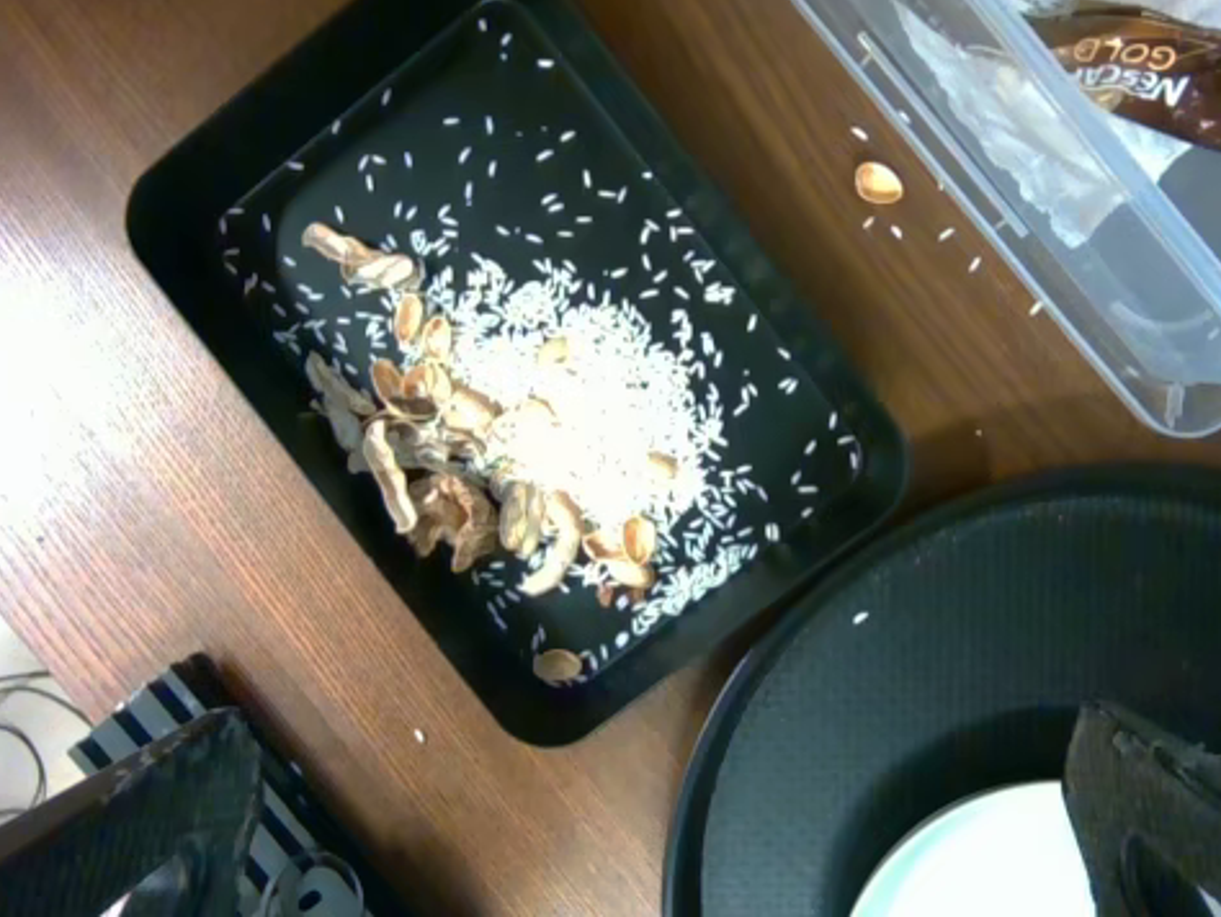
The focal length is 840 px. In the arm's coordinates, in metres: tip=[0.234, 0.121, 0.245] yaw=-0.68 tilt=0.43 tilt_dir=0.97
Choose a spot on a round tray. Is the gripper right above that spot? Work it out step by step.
Round tray: at (1163, 591)
Where the gripper would land: (688, 516)
Gap right in the picture ≈ 0.198 m
Gap up in the picture ≈ -0.029 m
Picture right, in the arm's axes = (cos(yaw), sin(yaw)) = (cos(-0.68), sin(-0.68)) = (0.778, -0.629)
Picture up, in the arm's axes = (-sin(yaw), cos(yaw)) = (0.629, 0.778)
Move = gap right × picture right + gap up × picture up = 0.198 × (0.778, -0.629) + (-0.029) × (0.629, 0.778) = (0.136, -0.147) m
Goal = tip + move = (0.234, 0.121) + (0.136, -0.147) = (0.370, -0.026) m
Length of the move = √(0.136² + (-0.147)²) = 0.200 m
Lined up (within 0.02 m)? 0.200 ≥ 0.02, so no
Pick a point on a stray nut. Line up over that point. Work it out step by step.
Stray nut: at (877, 179)
Where the gripper would land: (688, 516)
Gap right in the picture ≈ 0.077 m
Gap up in the picture ≈ 0.140 m
Picture right, in the arm's axes = (cos(yaw), sin(yaw)) = (cos(-0.68), sin(-0.68)) = (0.778, -0.629)
Picture up, in the arm's axes = (-sin(yaw), cos(yaw)) = (0.629, 0.778)
Move = gap right × picture right + gap up × picture up = 0.077 × (0.778, -0.629) + 0.140 × (0.629, 0.778) = (0.148, 0.060) m
Goal = tip + move = (0.234, 0.121) + (0.148, 0.060) = (0.382, 0.181) m
Length of the move = √(0.148² + 0.060²) = 0.160 m
Already lined up (within 0.02 m)? 0.160 ≥ 0.02, so no
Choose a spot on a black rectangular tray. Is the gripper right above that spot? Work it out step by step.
Black rectangular tray: at (390, 83)
Where the gripper would land: (688, 516)
Gap right in the picture ≈ -0.125 m
Gap up in the picture ≈ 0.178 m
Picture right, in the arm's axes = (cos(yaw), sin(yaw)) = (cos(-0.68), sin(-0.68)) = (0.778, -0.629)
Picture up, in the arm's axes = (-sin(yaw), cos(yaw)) = (0.629, 0.778)
Move = gap right × picture right + gap up × picture up = -0.125 × (0.778, -0.629) + 0.178 × (0.629, 0.778) = (0.015, 0.217) m
Goal = tip + move = (0.234, 0.121) + (0.015, 0.217) = (0.249, 0.338) m
Length of the move = √(0.015² + 0.217²) = 0.218 m
Lined up (within 0.02 m)? 0.218 ≥ 0.02, so no
